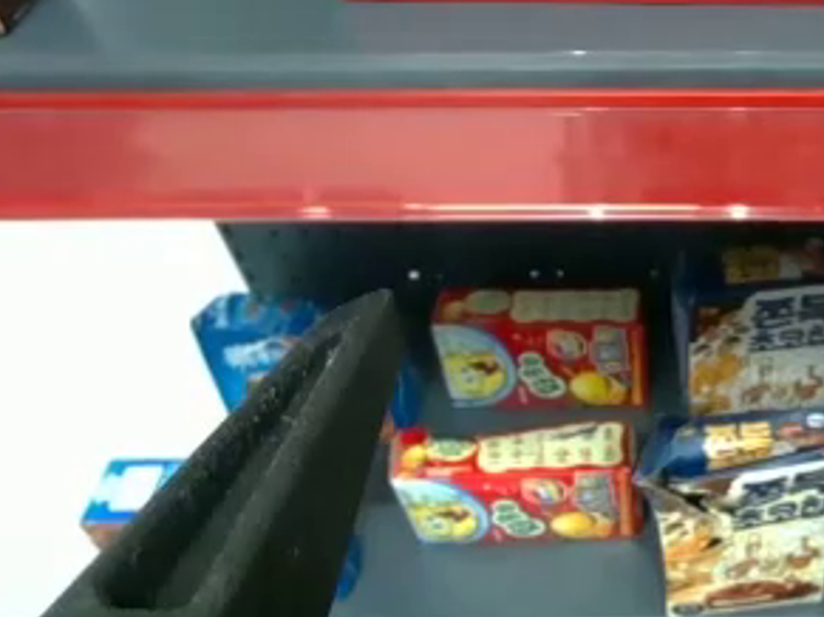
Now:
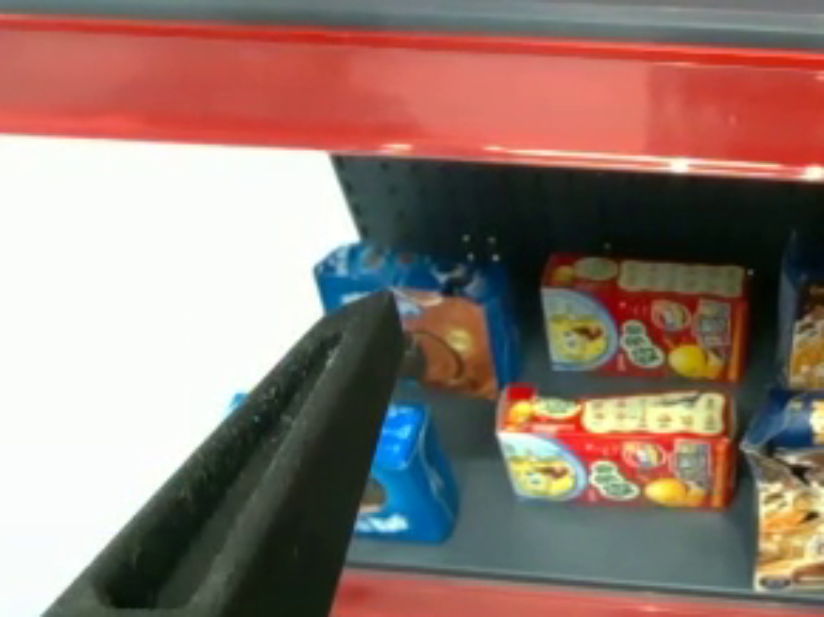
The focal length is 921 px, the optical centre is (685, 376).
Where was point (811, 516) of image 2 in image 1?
[714, 542]
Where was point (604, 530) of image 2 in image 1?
[512, 570]
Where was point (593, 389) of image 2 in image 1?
[491, 425]
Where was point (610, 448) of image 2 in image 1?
[508, 487]
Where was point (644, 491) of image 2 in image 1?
[550, 526]
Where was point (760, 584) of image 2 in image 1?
[673, 612]
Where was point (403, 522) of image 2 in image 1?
hidden
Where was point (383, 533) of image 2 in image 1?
hidden
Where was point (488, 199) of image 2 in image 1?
[375, 239]
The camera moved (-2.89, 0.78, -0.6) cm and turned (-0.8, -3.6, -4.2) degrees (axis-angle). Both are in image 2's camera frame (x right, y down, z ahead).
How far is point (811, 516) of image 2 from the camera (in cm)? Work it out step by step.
Match in image 1: (714, 542)
Lens distortion: small
Corrected for the turn = (714, 542) rotated by (0.8, 3.6, 4.2) degrees = (760, 533)
Disparity in x = 760 - 811 = -51 px
Pixels from centre = 760 - 685 = 75 px
Depth = (focal length * move right - pixels from centre * move ahead) / disparity = (921 * (-2.89) - 75 * (-0.6)) / (-51) = (-2661.69 - (-45)) / (-51) = -2616.69 / (-51) = 51.3 cm
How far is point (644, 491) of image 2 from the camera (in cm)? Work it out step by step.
Match in image 1: (550, 526)
Lens distortion: small
Corrected for the turn = (550, 526) rotated by (0.8, 3.6, 4.2) degrees = (599, 504)
Disparity in x = 599 - 644 = -45 px
Pixels from centre = 599 - 685 = -86 px
Depth = (focal length * move right - pixels from centre * move ahead) / disparity = (921 * (-2.89) - (-86) * (-0.6)) / (-45) = (-2661.69 - 51.6) / (-45) = -2713.29 / (-45) = 60.3 cm
